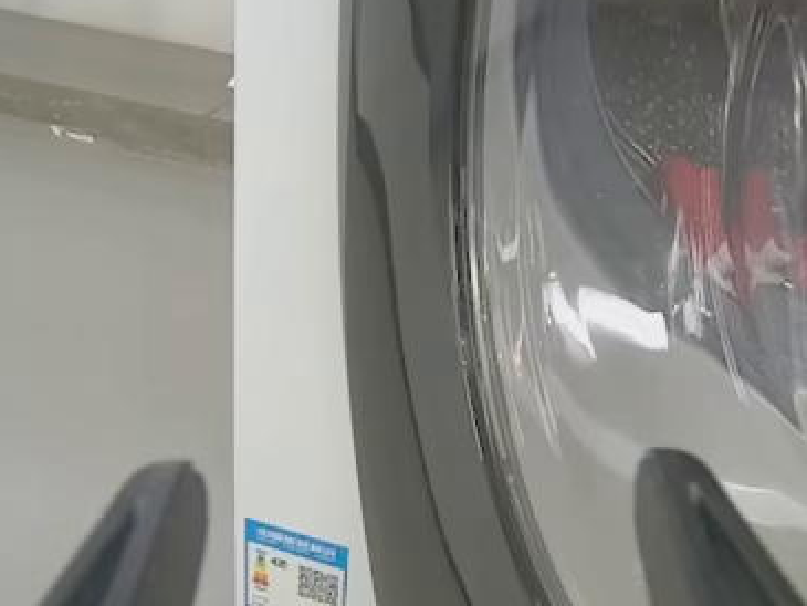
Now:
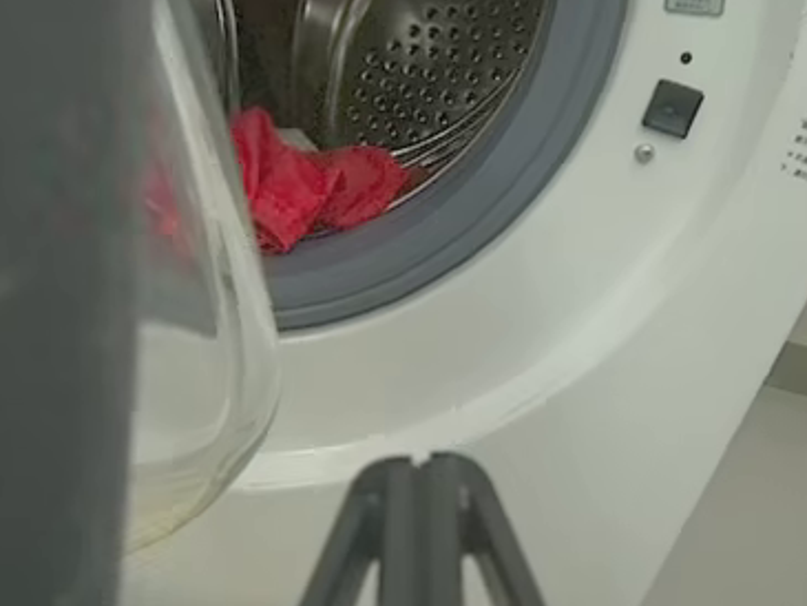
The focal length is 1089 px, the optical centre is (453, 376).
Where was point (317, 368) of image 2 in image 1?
out of view
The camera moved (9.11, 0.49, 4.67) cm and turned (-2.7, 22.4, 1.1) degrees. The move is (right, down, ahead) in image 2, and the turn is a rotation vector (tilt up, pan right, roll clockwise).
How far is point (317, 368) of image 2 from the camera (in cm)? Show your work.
In image 1: out of view, so can't triangulate
Depth by eye ≈ 54.4 cm
